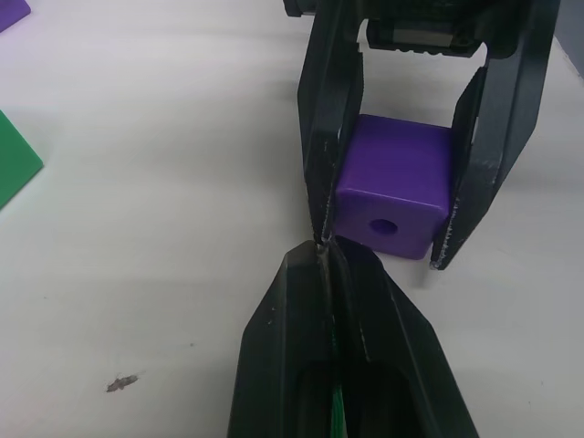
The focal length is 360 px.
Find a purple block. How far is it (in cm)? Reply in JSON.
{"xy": [399, 193], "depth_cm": 8.9}
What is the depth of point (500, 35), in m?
0.09
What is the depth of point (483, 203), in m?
0.09
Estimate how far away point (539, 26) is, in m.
0.08
